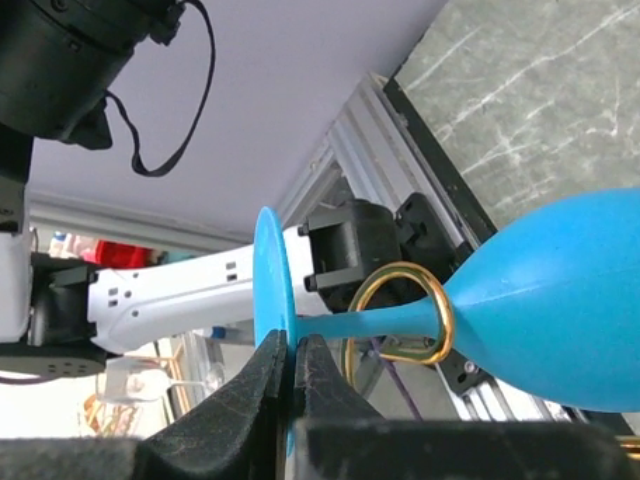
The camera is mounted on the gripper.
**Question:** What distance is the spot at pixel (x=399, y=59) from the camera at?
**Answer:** about 0.678 m

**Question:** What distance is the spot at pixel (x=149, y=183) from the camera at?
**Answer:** about 0.702 m

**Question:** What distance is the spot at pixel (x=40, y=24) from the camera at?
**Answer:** about 0.198 m

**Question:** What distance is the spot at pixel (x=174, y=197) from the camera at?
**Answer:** about 0.728 m

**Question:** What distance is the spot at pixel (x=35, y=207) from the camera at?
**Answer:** about 0.652 m

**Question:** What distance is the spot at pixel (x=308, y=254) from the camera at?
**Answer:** about 0.421 m

